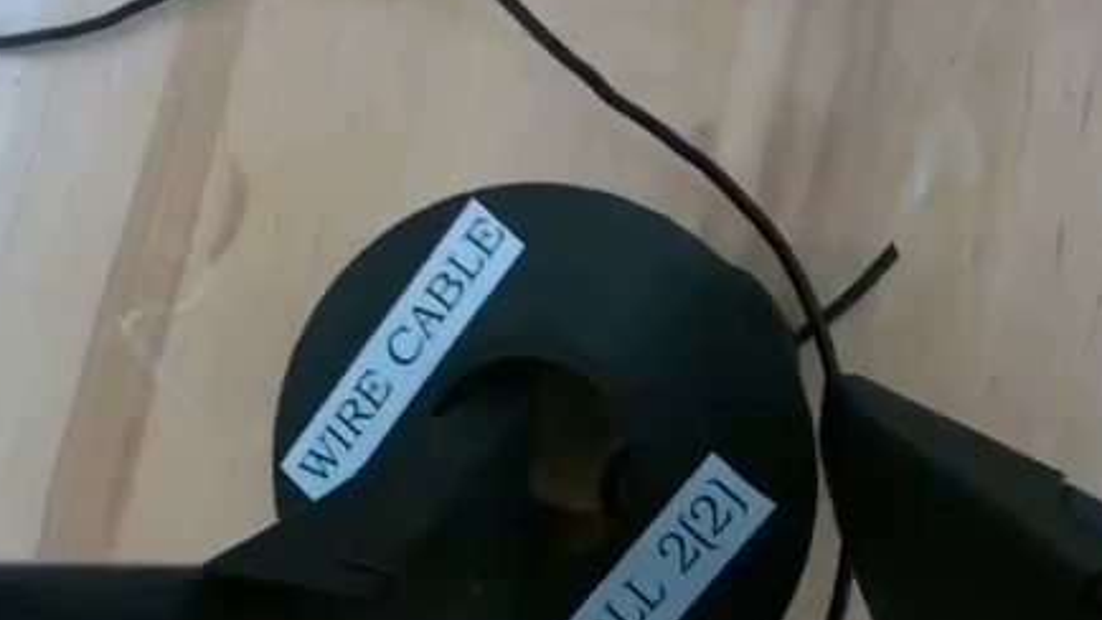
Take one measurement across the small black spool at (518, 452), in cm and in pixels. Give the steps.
True span ≈ 6.8 cm
Opposite edges: (275, 452), (813, 452)
Span in pixels = 813 - 275 = 538 px
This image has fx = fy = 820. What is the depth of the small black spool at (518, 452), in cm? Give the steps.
Distance = focal length × true span / span in pixels = 820 × 6.8 / 538 = 10.4 cm
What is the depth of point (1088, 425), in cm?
12.2
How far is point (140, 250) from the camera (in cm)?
14.8
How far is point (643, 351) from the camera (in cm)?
9.9
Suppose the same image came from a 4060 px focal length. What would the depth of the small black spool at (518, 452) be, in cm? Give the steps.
Distance = focal length × true span / span in pixels = 4060 × 6.8 / 538 = 51.3 cm
